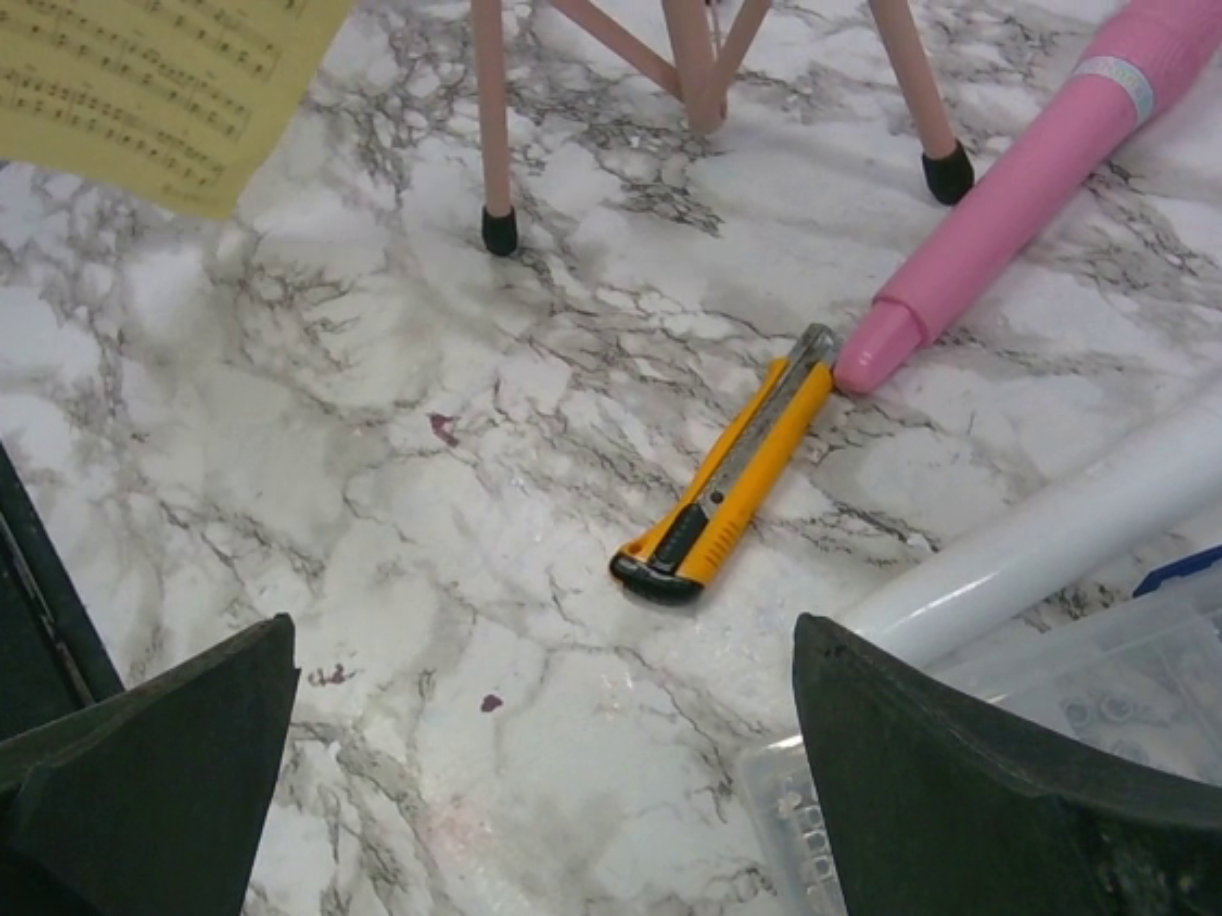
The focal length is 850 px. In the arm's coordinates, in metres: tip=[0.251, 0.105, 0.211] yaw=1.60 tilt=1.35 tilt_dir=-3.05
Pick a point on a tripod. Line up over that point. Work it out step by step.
Tripod: at (699, 74)
Spot straight below the gripper: (713, 808)
Offset right in the image ≈ 0.031 m
Offset up in the image ≈ 0.330 m
Image right, in the arm's axes = (cos(yaw), sin(yaw)) = (cos(1.60), sin(1.60)) = (-0.029, 1.000)
Image up, in the arm's axes = (-sin(yaw), cos(yaw)) = (-1.000, -0.029)
Move = offset right * image right + offset up * image up = 0.031 * (-0.029, 1.000) + 0.330 * (-1.000, -0.029) = (-0.331, 0.021) m
New position = tip + move = (0.251, 0.105) + (-0.331, 0.021) = (-0.080, 0.126) m
Length of the move = sqrt((-0.331)^2 + 0.021^2) = 0.332 m
Lined up already (within 0.02 m)? 0.332 >= 0.02, so no
